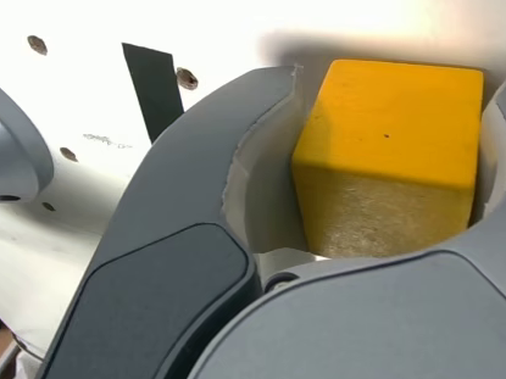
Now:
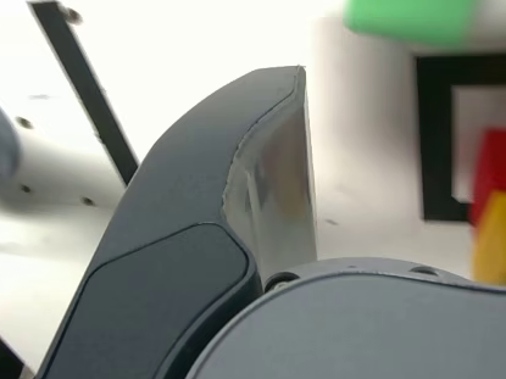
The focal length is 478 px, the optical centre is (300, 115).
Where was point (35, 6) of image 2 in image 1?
[132, 50]
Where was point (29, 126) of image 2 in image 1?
[74, 158]
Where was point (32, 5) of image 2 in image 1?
[128, 47]
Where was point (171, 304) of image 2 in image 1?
on the gripper
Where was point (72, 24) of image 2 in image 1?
[180, 87]
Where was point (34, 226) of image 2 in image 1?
[47, 236]
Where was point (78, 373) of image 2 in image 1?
on the gripper
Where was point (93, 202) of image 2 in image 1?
hidden
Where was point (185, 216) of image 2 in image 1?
on the gripper
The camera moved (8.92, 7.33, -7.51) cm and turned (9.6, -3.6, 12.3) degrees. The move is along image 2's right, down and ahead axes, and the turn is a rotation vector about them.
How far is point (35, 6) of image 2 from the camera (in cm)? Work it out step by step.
In image 1: (132, 50)
Lens distortion: small
Corrected for the turn = (132, 50) rotated by (-9.6, 3.6, -12.3) degrees = (164, 164)
Shift in y = 164 - 6 = 158 px
Pixels from centre = 164 - 115 = 49 px
Depth = (focal length · move down - pixels from centre · move ahead) / shift = (478 · 7.33 - 49 · (-7.51)) / 158 = (3503.74 - (-367.99)) / 158 = 3871.73 / 158 = 24.5 cm
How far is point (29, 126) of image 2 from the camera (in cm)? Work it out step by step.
In image 1: (74, 158)
Lens distortion: small
Corrected for the turn = (74, 158) rotated by (-9.6, 3.6, -12.3) degrees = (125, 283)
Shift in y = 283 - 126 = 157 px
Pixels from centre = 283 - 115 = 168 px
Depth = (focal length · move down - pixels from centre · move ahead) / shift = (478 · 7.33 - 168 · (-7.51)) / 157 = (3503.74 - (-1261.68)) / 157 = 4765.42 / 157 = 30.4 cm
